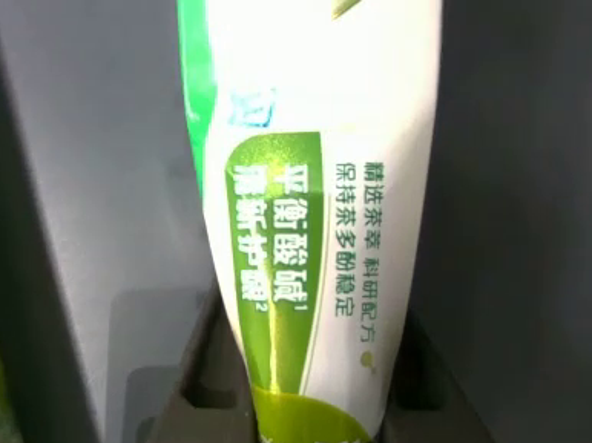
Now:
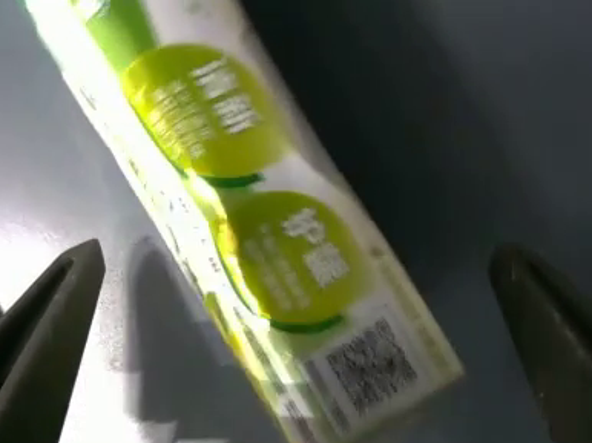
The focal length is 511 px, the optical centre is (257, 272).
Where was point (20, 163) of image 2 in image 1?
[152, 233]
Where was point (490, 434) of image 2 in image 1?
out of view
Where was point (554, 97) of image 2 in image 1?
out of view
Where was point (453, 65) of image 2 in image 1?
[546, 282]
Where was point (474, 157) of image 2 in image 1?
[540, 368]
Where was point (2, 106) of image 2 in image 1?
[153, 170]
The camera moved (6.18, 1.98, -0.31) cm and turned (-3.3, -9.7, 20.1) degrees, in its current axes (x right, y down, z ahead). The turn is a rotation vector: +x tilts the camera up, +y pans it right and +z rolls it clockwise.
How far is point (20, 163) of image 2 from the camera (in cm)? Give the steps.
In image 1: (152, 233)
Lens distortion: small
Without the rotation = (152, 233) rotated by (3.3, 9.7, -20.1) degrees = (226, 228)
Disparity in x = 226 − 20 = 206 px
Pixels from centre = 226 − 257 = -31 px
Depth = (focal length × move right − pixels from centre × move ahead) / disparity = (511 × 6.18 − (-31) × (-0.31)) / 206 = (3157.98 − 9.61) / 206 = 3148.37 / 206 = 15.3 cm
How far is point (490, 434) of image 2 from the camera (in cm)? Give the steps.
In image 1: out of view, so can't triangulate
Depth by eye ≈ 15.6 cm
